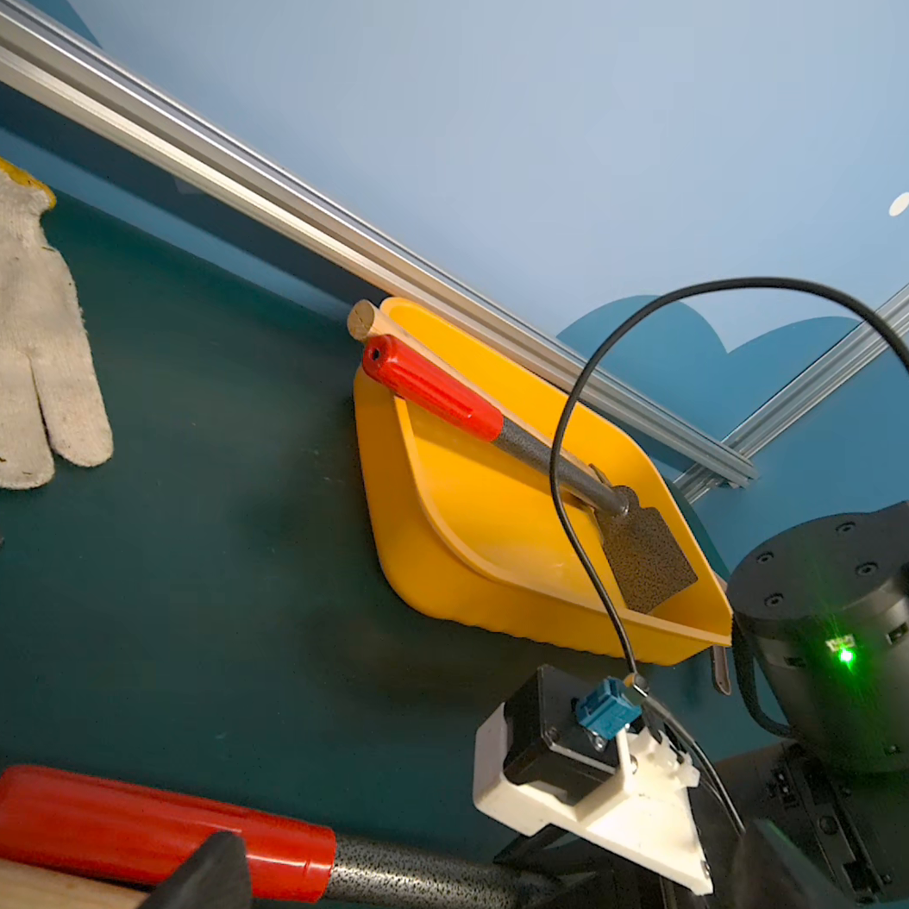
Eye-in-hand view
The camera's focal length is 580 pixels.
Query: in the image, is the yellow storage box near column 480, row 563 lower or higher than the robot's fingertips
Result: Higher.
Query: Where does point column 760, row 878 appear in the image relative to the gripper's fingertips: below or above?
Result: Below.
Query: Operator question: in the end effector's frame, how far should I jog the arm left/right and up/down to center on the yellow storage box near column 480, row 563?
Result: Left 0.5 cm, down 7.5 cm.
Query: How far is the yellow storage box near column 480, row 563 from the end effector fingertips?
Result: 21.1 cm.
